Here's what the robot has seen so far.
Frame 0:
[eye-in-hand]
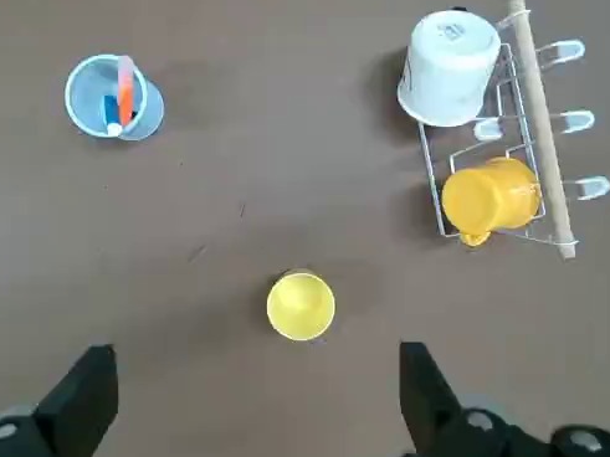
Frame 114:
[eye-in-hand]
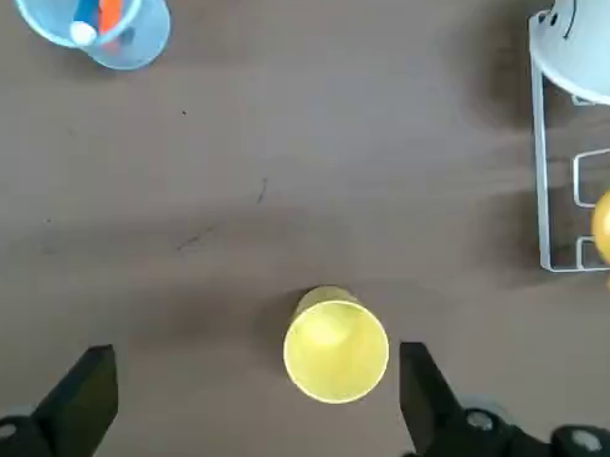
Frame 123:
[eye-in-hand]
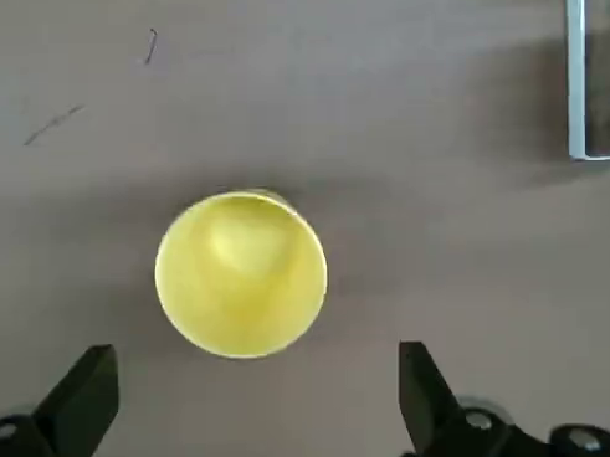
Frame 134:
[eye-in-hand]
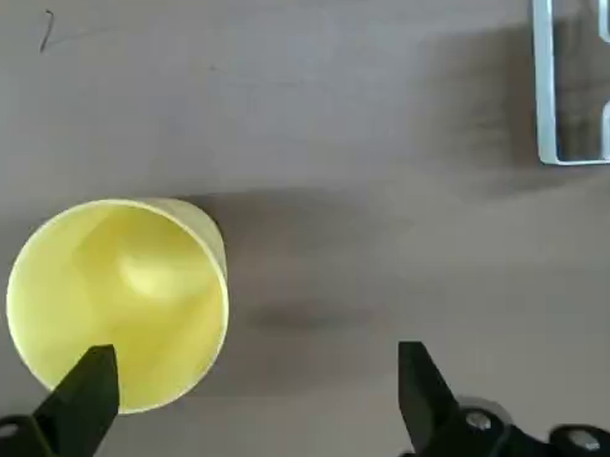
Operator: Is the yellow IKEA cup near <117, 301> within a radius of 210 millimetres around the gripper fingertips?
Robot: yes
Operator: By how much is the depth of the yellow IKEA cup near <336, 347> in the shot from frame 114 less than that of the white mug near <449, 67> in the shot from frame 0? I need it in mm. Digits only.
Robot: 61
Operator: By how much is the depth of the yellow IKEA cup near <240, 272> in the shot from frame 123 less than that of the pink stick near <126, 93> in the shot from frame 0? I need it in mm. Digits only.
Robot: 241
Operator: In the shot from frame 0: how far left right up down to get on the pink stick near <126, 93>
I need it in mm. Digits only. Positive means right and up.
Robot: (-173, +103)
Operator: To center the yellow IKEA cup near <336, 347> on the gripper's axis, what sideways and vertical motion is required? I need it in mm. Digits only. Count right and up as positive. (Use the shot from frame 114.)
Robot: (+47, -113)
